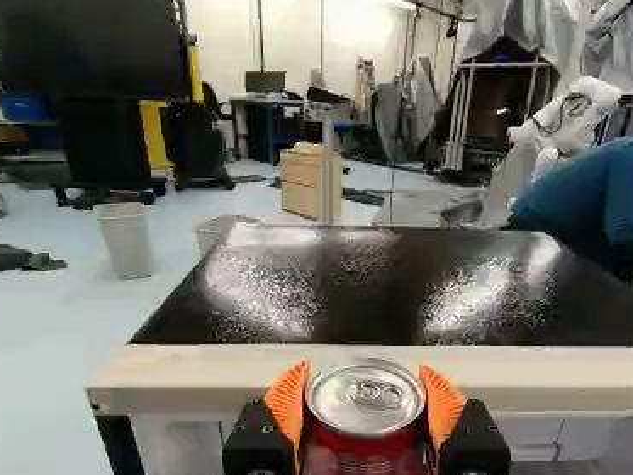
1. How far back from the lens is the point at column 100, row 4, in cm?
367.2 cm
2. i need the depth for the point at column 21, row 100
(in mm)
4971 mm
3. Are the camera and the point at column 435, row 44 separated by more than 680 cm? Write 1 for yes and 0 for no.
1
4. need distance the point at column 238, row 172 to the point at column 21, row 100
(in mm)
2546 mm
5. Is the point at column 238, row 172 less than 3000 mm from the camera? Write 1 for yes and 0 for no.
0
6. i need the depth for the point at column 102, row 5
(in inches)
144.6 in
